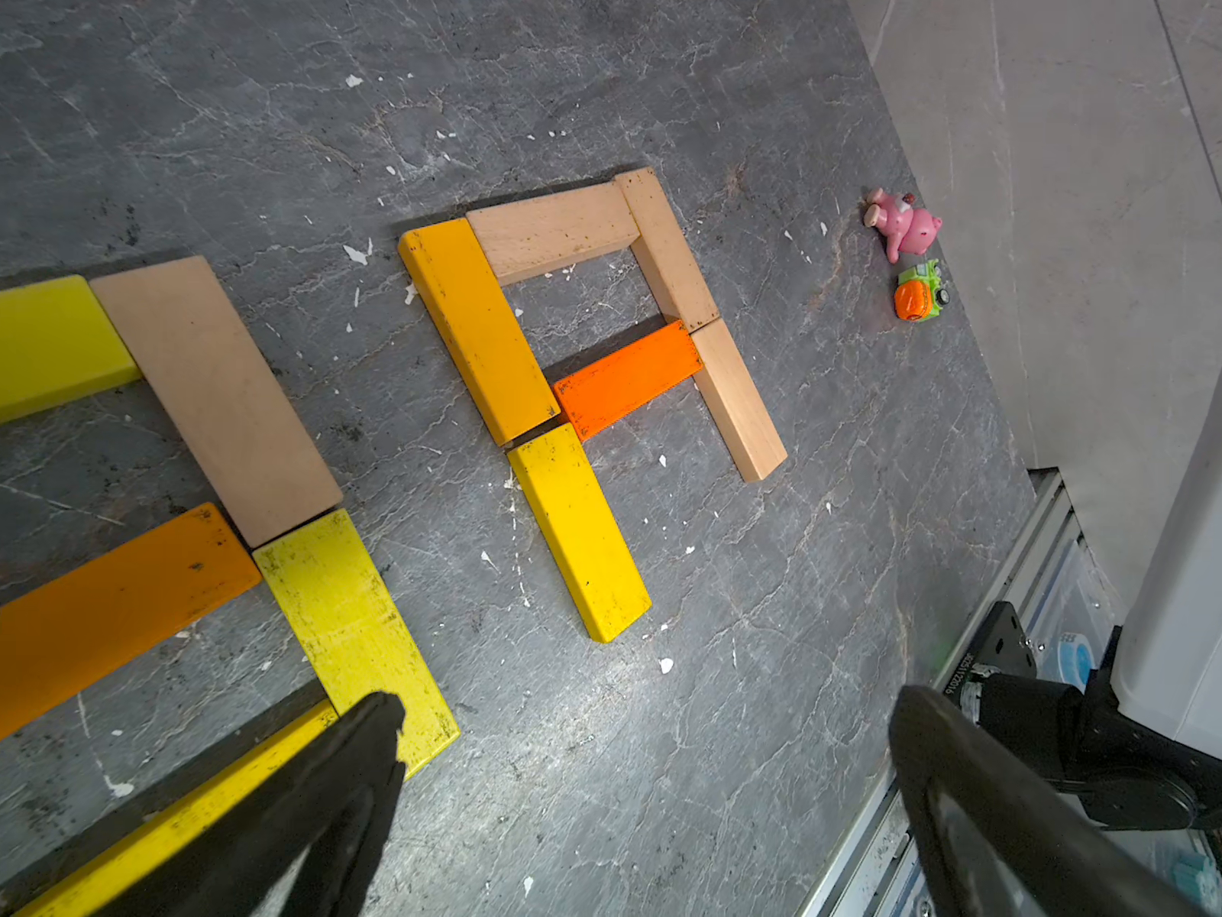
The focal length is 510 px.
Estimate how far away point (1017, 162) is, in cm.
50.3
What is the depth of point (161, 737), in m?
0.156
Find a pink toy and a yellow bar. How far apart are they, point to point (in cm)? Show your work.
Pink toy: at (908, 227), depth ≈ 43.2 cm
Yellow bar: at (552, 466), depth ≈ 22.6 cm
Gap across the image ≈ 31.6 cm
Depth gap = 43.2 - 22.6 = 20.6 cm
Distance = √(gap across the image² + depth gap²) = √(31.6² + 20.6²) = 37.7 cm
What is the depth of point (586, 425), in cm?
24.0
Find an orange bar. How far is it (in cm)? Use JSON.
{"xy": [43, 647], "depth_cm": 13.7}
